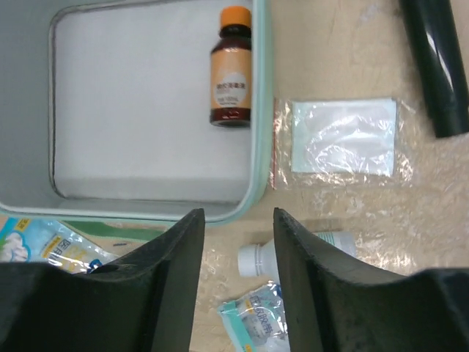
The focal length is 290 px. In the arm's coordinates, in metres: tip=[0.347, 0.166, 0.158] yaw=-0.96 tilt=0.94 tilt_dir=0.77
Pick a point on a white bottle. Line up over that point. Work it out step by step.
White bottle: pixel (256, 258)
Going straight down, the gripper lands at: (269, 204)
Error right in the picture ~ -0.007 m
Error up in the picture ~ -0.045 m
Picture right, in the arm's axes = (cos(yaw), sin(yaw)) = (cos(-0.96), sin(-0.96)) = (0.574, -0.819)
Picture up, in the arm's axes = (-sin(yaw), cos(yaw)) = (0.819, 0.574)
Move = error right * picture right + error up * picture up = -0.007 * (0.574, -0.819) + (-0.045) * (0.819, 0.574) = (-0.041, -0.020) m
Goal = tip + move = (0.347, 0.166) + (-0.041, -0.020) = (0.306, 0.146) m
Length of the move = sqrt((-0.041)**2 + (-0.020)**2) = 0.046 m
Already lined up (within 0.02 m)? 0.046 >= 0.02, so no
